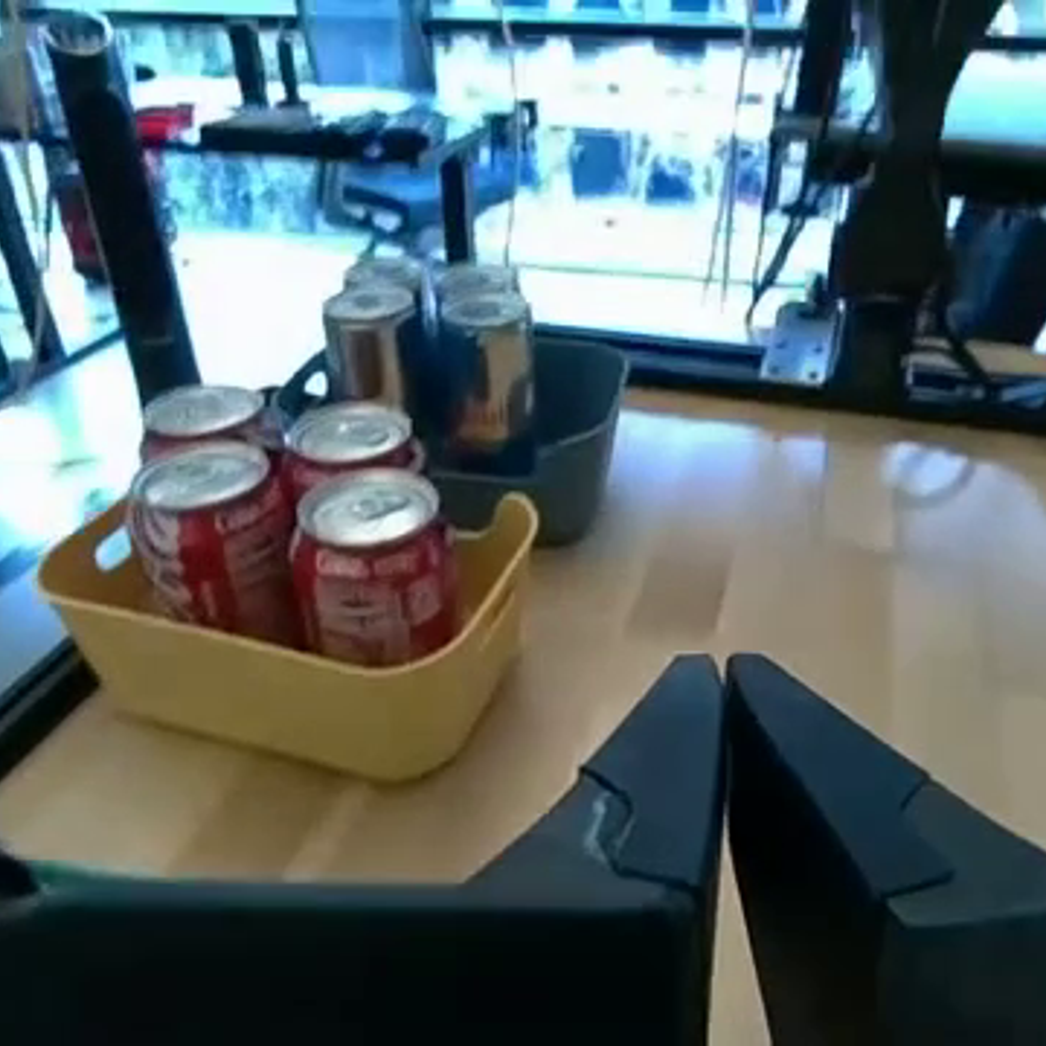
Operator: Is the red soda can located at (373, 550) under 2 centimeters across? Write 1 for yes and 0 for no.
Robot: 0
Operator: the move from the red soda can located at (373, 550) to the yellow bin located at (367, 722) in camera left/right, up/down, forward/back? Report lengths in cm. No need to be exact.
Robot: left: 1 centimeter, down: 7 centimeters, forward: 3 centimeters
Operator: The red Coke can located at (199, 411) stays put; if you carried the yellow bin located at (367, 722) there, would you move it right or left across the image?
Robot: left
